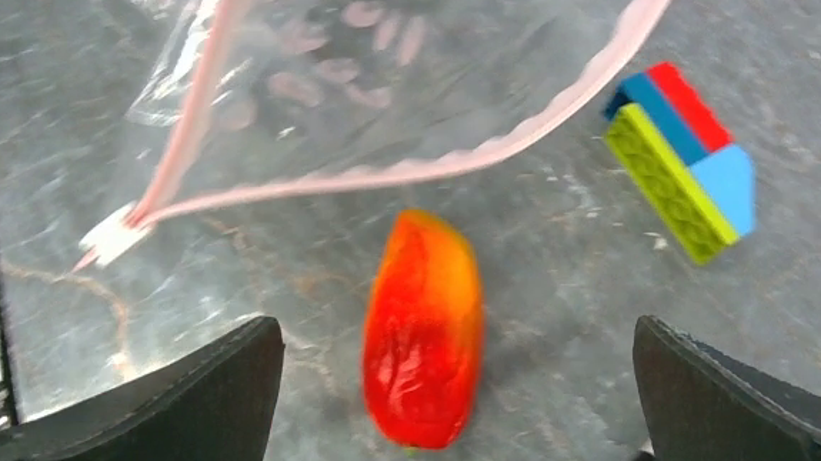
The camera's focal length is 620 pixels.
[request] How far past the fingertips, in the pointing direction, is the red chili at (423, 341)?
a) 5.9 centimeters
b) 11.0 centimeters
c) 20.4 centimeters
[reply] a) 5.9 centimeters
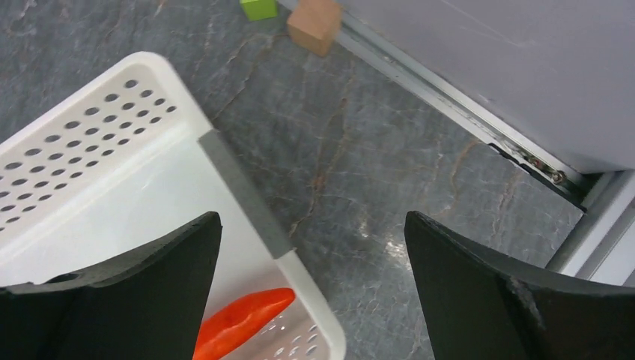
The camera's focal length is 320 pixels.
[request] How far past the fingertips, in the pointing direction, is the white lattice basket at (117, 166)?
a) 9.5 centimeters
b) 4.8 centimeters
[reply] a) 9.5 centimeters
